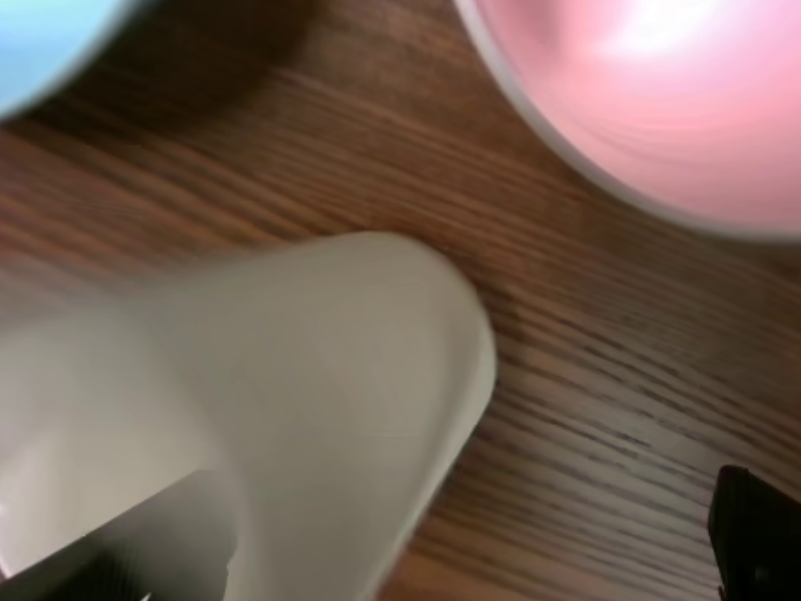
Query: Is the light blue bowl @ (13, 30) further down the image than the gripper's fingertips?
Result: No
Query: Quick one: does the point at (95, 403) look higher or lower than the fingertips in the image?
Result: Higher
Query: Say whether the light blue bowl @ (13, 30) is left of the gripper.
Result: Yes
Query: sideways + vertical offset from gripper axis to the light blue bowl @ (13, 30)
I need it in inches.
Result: Left: 3.6 in, then up: 2.8 in
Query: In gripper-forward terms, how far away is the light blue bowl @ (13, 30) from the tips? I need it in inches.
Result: 2.0 in
